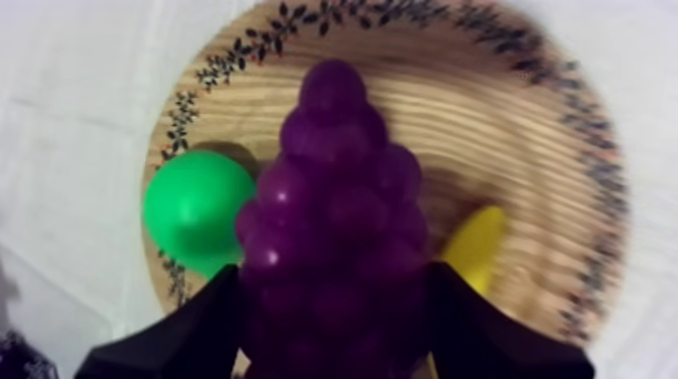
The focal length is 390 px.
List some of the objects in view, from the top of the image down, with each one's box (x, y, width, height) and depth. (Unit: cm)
round wooden plate: [143, 0, 484, 346]; 19.4 cm
green plastic toy fruit: [143, 151, 112, 127]; 18.3 cm
yellow toy banana: [429, 206, 76, 173]; 18.6 cm

